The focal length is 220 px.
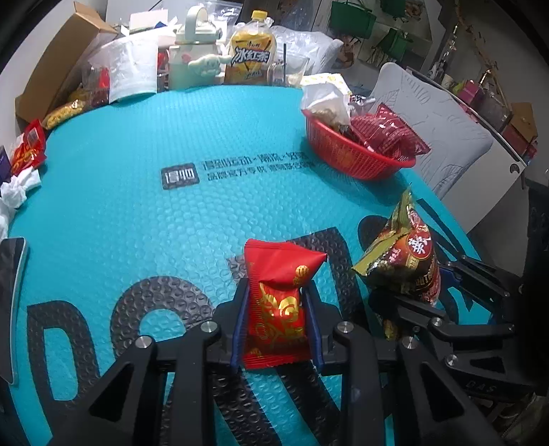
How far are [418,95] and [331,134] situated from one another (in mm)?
600

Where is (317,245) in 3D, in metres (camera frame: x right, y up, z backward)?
(0.038, -0.020, -0.191)

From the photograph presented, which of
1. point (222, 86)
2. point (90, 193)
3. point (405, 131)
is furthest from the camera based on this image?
point (222, 86)

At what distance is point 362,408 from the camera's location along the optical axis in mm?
39

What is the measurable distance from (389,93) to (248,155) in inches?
24.84

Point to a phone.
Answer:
(5,302)

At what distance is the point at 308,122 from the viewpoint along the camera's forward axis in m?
0.26

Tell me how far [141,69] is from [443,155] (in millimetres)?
759

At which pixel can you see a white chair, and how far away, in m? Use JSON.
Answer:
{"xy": [436, 131], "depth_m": 0.490}

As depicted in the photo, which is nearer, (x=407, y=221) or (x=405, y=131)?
(x=407, y=221)

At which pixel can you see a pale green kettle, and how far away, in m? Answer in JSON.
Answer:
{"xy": [190, 60], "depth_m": 0.285}

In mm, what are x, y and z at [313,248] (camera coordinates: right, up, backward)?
(34, -22, -189)

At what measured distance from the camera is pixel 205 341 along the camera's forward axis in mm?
69

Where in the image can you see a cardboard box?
(59, 71)

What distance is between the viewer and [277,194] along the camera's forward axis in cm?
22.1

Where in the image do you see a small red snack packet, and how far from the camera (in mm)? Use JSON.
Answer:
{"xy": [278, 302], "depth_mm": 99}

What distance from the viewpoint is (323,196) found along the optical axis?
0.23 m

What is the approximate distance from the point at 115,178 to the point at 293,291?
0.21m

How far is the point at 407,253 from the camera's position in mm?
103

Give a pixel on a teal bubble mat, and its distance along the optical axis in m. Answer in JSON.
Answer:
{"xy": [151, 220], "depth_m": 0.169}

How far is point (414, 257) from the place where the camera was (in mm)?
101

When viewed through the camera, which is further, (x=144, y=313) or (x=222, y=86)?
(x=222, y=86)

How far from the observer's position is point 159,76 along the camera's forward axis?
1.019 ft
